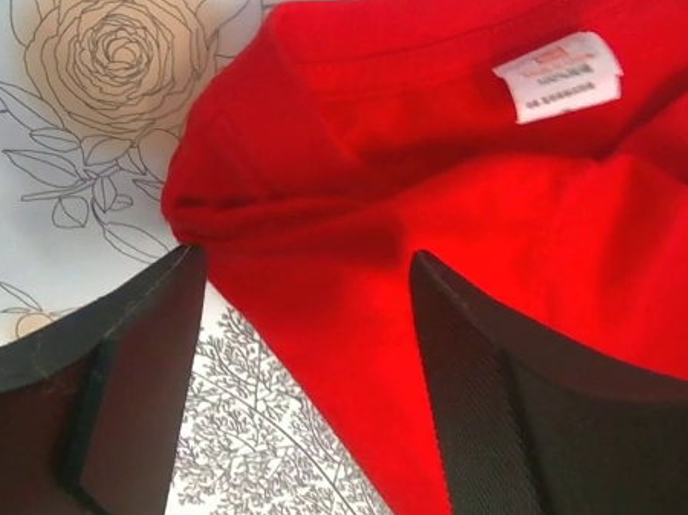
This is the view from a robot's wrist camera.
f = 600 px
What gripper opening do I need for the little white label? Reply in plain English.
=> That'd be about 2.6 cm.
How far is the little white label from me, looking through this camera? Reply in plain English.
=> The depth is 15.0 cm.
